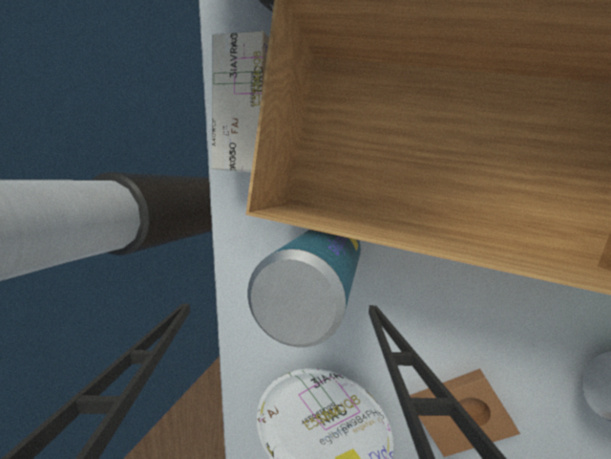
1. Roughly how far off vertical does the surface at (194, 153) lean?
0°.
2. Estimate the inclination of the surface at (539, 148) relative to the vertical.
90°.
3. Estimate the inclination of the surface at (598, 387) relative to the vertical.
0°.
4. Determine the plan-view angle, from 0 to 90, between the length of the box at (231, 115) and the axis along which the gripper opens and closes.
88°.
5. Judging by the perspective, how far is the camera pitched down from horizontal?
74°.
